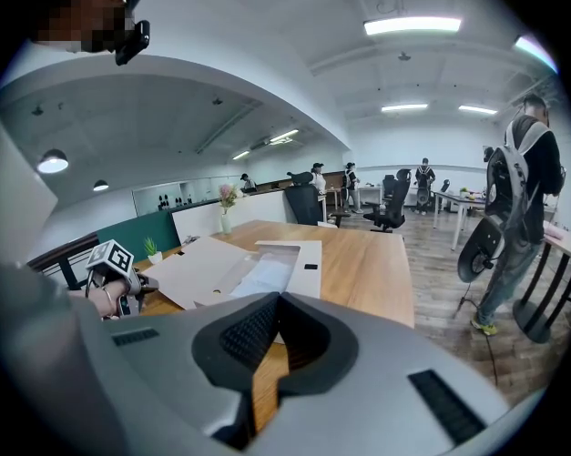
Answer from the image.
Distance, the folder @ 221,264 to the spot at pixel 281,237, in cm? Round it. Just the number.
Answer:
32
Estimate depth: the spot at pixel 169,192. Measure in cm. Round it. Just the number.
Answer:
499
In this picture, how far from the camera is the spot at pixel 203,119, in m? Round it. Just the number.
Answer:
3.05
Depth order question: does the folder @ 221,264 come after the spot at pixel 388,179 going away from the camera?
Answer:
no
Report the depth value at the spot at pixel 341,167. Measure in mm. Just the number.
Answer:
4518
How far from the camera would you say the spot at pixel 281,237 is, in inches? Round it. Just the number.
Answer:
27
